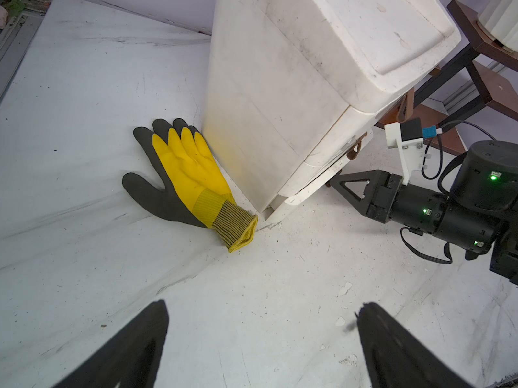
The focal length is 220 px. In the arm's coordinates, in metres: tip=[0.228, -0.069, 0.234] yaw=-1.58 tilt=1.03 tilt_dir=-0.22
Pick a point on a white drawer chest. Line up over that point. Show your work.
White drawer chest: pixel (297, 84)
Going straight down, the gripper lands at: (209, 321)
Gap right in the image ≈ 0.031 m
Gap up in the image ≈ 0.172 m
Image right, in the arm's axes = (cos(yaw), sin(yaw)) = (cos(-1.58), sin(-1.58)) = (-0.009, -1.000)
Image up, in the arm's axes = (-sin(yaw), cos(yaw)) = (1.000, -0.009)
Move = gap right * image right + gap up * image up = 0.031 * (-0.009, -1.000) + 0.172 * (1.000, -0.009) = (0.172, -0.033) m
Goal = tip + move = (0.228, -0.069) + (0.172, -0.033) = (0.400, -0.102) m
Distance to move = sqrt(0.172^2 + (-0.033)^2) = 0.175 m
Lined up before the move (within 0.02 m)? 0.175 >= 0.02, so no
